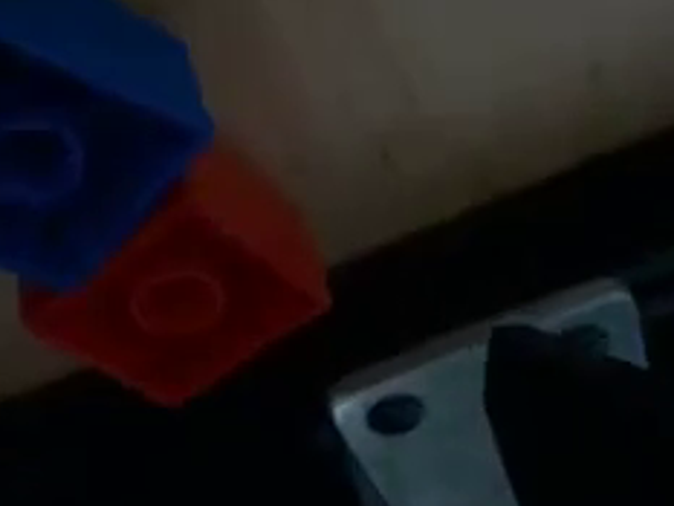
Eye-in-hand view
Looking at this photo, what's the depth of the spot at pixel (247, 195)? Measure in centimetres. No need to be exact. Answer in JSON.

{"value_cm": 14}

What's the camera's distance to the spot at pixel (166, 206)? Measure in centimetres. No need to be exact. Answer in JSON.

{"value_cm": 12}

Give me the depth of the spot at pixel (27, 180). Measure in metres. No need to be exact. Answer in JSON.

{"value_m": 0.10}

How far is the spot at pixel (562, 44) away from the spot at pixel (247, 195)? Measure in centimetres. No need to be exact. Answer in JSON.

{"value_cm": 5}

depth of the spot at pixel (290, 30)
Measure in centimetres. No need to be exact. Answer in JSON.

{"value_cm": 13}

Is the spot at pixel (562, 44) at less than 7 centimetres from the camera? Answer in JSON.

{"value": false}

